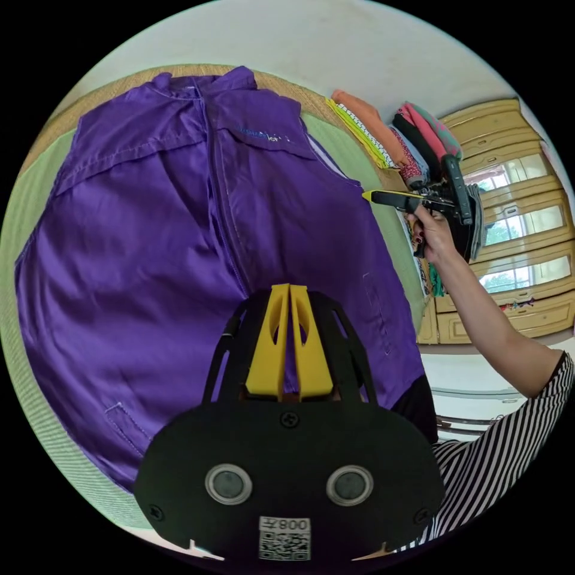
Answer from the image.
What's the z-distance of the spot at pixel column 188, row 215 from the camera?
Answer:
5.6 inches
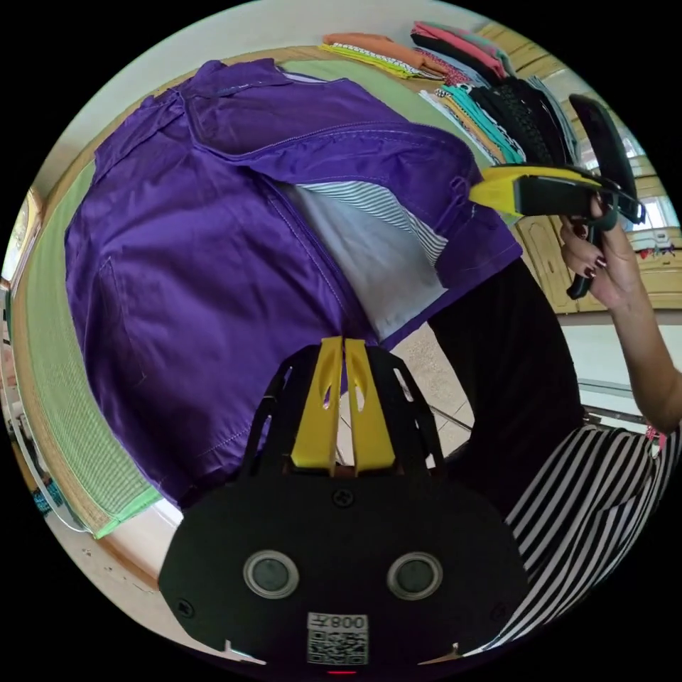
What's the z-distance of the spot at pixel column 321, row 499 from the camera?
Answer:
1.8 inches
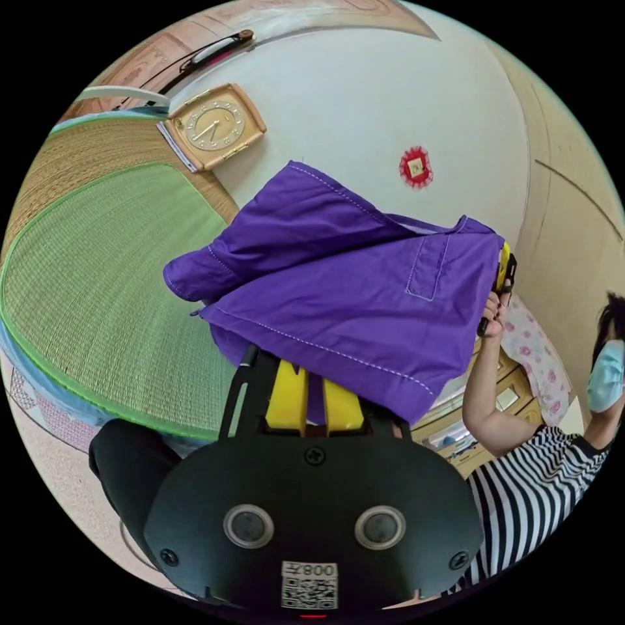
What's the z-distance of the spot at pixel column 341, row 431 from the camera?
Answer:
2.4 inches
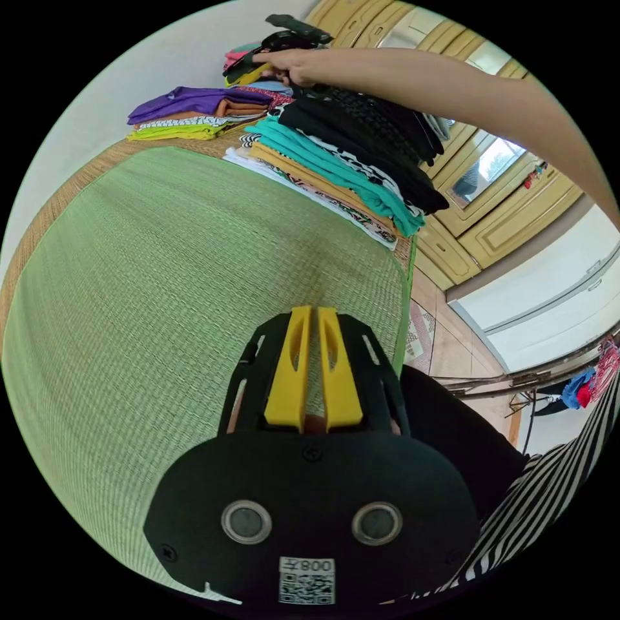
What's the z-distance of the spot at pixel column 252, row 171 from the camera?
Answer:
12.3 inches
